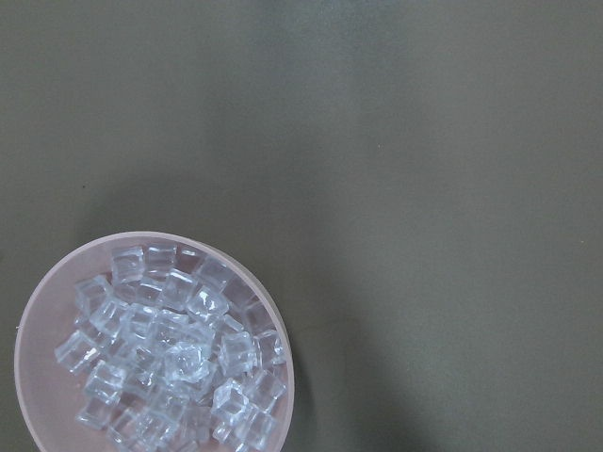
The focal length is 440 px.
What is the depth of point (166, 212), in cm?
38.5
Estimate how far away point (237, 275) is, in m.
0.280
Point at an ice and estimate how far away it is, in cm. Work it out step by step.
Pixel: (126, 259)
Edges: (111, 267), (143, 263)
Size in the image = √((143 − 111)² + (267 − 263)²) = 32 px
Physical size ≈ 2.4 cm
Depth = focal length × physical size / size in the image = 440 × 2.4 / 32 = 33.0 cm
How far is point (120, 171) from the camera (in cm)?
38.8
